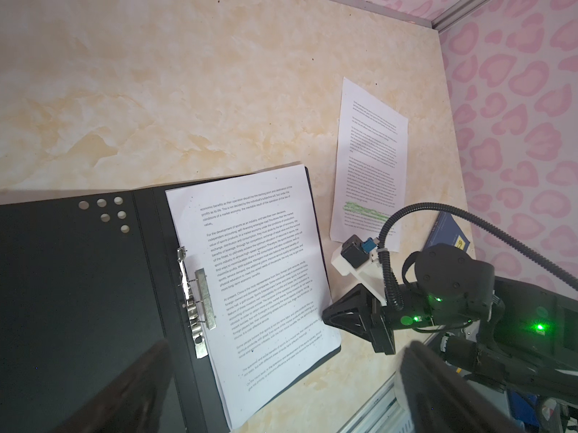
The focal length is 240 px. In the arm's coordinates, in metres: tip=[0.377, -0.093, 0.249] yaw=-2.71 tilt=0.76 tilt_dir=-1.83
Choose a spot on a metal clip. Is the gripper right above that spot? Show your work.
Metal clip: at (198, 336)
Spot straight below the gripper: (183, 279)
Offset right in the picture ≈ 0.021 m
Offset up in the picture ≈ -0.068 m
Picture right, in the arm's axes = (cos(yaw), sin(yaw)) = (cos(-2.71), sin(-2.71)) = (-0.908, -0.418)
Picture up, in the arm's axes = (-sin(yaw), cos(yaw)) = (0.418, -0.908)
Move = offset right × picture right + offset up × picture up = 0.021 × (-0.908, -0.418) + (-0.068) × (0.418, -0.908) = (-0.047, 0.053) m
Goal = tip + move = (0.377, -0.093) + (-0.047, 0.053) = (0.330, -0.040) m
Length of the move = √((-0.047)² + 0.053²) = 0.071 m
Lined up (within 0.02 m)? 0.071 ≥ 0.02, so no
